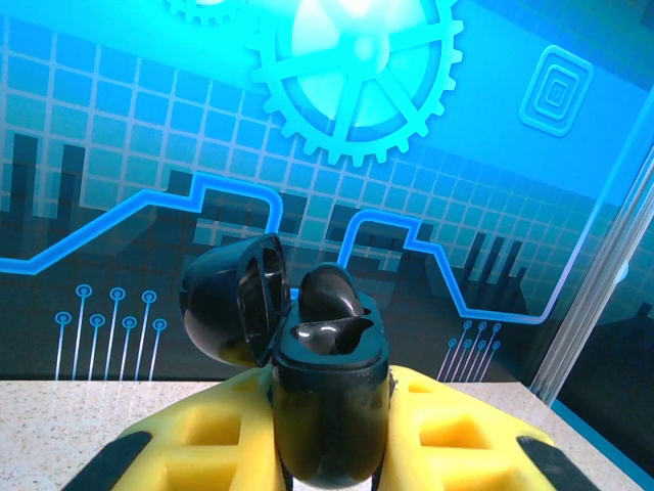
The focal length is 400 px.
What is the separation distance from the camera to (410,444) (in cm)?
6.3

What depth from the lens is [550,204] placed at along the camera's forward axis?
692mm

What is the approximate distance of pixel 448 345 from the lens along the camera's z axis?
28.66 inches

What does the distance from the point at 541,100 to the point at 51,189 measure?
2.223 ft

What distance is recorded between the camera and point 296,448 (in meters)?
0.064

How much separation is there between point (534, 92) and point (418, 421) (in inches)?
26.18

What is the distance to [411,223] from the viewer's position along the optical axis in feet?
1.996

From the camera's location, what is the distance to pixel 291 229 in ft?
1.790

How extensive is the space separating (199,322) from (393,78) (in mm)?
515

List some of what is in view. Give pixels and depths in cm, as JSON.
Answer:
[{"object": "black charging case", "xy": [329, 409], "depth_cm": 6.3}]

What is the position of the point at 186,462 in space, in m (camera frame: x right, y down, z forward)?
(-0.021, 0.032, 0.058)

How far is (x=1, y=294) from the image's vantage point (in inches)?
17.71

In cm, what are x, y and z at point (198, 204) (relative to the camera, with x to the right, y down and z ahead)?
(-15.8, -5.0, 49.1)

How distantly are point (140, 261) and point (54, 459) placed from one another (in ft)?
0.730

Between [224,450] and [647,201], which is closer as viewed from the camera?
[224,450]

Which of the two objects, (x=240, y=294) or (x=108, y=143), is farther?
(x=108, y=143)

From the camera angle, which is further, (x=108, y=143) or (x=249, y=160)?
(x=249, y=160)

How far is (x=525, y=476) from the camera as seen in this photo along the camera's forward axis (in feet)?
0.175
